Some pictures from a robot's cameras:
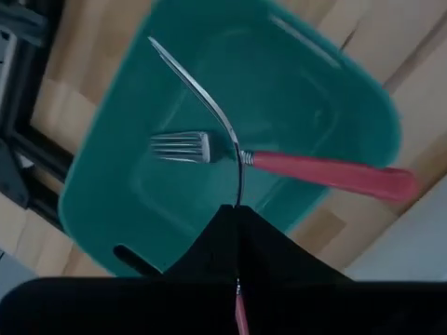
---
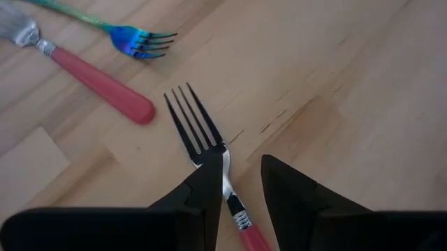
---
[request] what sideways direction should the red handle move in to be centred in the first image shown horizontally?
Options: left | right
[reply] left
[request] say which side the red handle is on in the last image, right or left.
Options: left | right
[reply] left
